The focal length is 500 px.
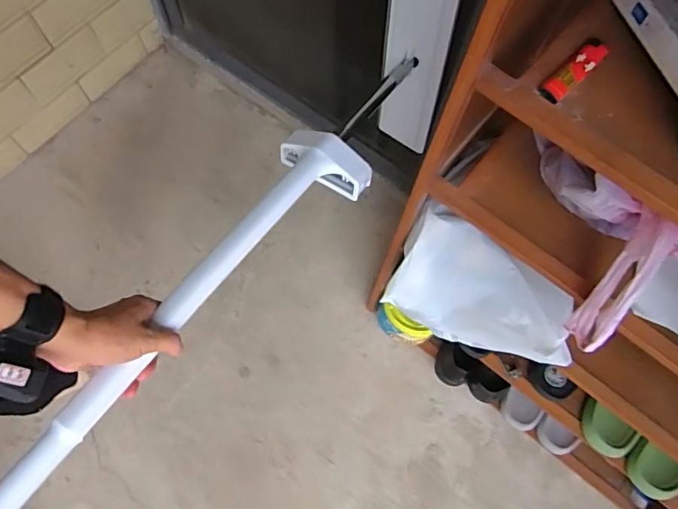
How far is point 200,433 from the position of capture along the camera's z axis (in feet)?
3.35

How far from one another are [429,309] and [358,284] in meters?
0.43

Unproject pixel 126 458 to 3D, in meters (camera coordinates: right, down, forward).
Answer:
(-0.426, 0.408, 0.999)

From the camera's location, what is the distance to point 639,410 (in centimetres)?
69.2

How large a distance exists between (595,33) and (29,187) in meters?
1.24

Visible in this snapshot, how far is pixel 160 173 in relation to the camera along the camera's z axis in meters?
1.25

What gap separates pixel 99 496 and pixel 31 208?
0.67 meters

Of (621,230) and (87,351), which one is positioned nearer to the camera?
(87,351)

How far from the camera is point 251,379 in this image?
1069 millimetres

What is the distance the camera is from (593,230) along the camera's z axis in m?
0.59

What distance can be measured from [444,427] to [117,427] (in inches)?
26.68

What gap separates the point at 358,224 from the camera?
1199mm

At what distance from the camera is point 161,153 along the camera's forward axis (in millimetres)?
1272

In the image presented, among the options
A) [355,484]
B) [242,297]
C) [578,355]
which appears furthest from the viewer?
[242,297]

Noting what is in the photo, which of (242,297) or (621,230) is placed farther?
(242,297)

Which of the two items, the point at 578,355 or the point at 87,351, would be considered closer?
the point at 87,351

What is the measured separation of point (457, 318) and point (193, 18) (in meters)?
1.01

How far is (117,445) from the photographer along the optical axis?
39.66 inches

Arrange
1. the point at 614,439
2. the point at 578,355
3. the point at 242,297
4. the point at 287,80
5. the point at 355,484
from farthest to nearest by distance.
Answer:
the point at 287,80
the point at 242,297
the point at 355,484
the point at 614,439
the point at 578,355

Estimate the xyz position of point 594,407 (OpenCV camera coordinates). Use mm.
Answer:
(430, 259, 842)

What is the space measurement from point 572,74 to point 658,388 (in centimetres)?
49.9

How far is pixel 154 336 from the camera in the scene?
0.52m

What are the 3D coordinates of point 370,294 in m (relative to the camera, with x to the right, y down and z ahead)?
(0.071, 0.090, 1.139)
